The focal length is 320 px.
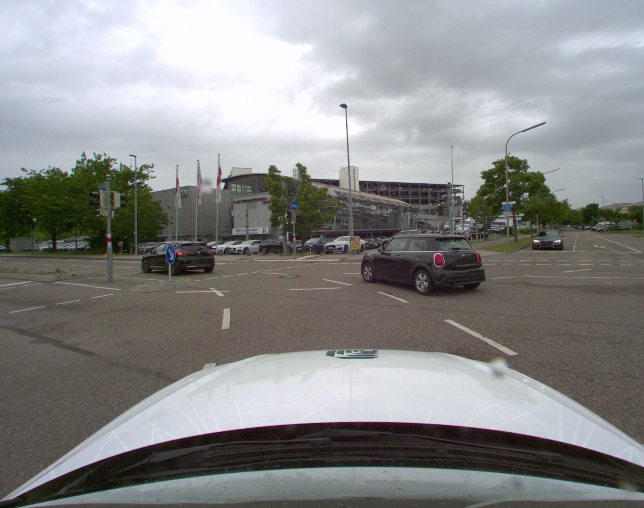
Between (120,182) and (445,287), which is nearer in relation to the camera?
(445,287)

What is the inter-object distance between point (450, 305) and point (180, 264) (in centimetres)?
1031

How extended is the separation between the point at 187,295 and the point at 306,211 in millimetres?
16380

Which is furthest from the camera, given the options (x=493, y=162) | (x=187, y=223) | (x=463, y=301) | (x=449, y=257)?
(x=187, y=223)

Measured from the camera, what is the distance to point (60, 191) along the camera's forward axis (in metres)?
37.8

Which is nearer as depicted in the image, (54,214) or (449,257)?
(449,257)

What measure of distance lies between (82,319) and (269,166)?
59.6 ft

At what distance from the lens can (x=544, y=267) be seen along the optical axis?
11602mm

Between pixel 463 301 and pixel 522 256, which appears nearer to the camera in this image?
pixel 463 301

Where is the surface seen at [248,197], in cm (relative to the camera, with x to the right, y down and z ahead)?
(-1182, -915, 5261)

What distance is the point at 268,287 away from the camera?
31.0 ft

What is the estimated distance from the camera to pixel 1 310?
818cm

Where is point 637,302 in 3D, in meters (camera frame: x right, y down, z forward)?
(5.95, 0.90, 5.60)

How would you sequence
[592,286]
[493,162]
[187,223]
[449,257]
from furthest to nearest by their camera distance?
[187,223]
[493,162]
[592,286]
[449,257]

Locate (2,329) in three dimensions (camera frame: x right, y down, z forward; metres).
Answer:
(-5.68, 1.31, 6.33)

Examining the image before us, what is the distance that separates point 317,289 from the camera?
8.65 metres

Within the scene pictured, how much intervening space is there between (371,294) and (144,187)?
3774cm

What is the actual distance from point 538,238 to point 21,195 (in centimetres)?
5871

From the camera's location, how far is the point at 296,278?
1118cm

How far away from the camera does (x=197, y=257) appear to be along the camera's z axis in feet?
42.7

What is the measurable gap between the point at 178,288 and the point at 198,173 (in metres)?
23.2

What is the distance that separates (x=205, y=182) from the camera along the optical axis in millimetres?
30165

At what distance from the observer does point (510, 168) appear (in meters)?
27.3
